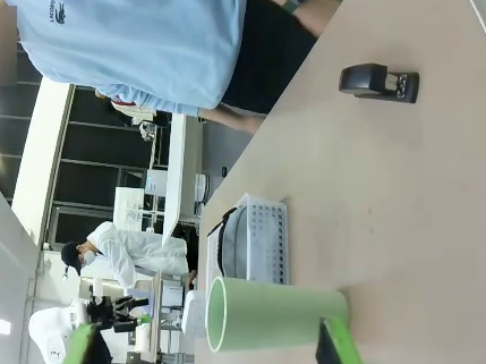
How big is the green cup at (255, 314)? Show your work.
Actual size ≈ 17.3 cm
Edges: (206, 314), (347, 314)
Apparent size = 347 - 206 = 141 px
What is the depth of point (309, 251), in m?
0.584
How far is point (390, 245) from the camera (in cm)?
39.5
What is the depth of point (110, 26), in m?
0.723
